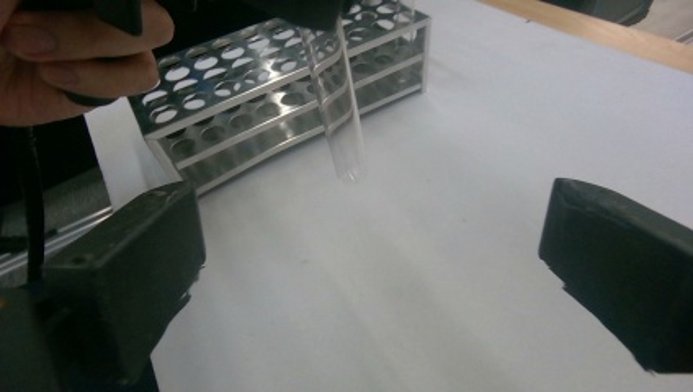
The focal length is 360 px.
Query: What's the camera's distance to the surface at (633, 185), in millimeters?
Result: 252 mm.
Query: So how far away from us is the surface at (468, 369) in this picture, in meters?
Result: 0.184 m.
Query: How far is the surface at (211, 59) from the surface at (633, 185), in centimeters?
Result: 33.5 cm.
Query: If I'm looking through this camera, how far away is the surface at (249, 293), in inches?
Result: 8.9 in.
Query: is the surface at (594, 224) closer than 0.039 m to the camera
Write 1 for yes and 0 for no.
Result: 0
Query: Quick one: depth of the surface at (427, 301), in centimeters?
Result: 21.1 cm.
